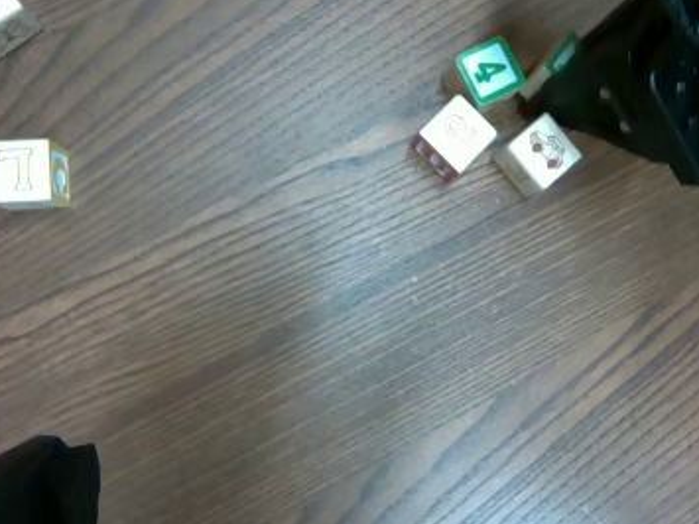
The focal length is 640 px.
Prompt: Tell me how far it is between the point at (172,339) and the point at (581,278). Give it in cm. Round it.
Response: 23 cm

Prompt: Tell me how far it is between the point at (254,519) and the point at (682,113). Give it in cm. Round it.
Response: 28 cm

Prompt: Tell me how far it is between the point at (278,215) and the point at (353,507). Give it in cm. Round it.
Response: 16 cm

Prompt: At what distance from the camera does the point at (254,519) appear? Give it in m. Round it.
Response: 0.34 m

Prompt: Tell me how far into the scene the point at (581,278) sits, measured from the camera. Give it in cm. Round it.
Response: 36 cm

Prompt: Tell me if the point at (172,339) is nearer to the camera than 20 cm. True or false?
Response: false

